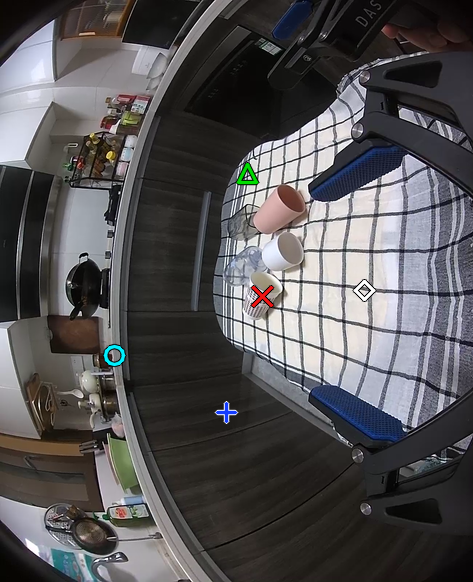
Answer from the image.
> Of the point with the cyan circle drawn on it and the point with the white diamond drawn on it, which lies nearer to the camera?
the point with the white diamond drawn on it
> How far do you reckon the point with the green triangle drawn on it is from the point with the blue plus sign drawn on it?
approximately 36.3 inches
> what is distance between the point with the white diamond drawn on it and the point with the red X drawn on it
approximately 8.1 inches
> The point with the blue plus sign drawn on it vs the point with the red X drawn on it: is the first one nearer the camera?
no
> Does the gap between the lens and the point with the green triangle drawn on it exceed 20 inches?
yes
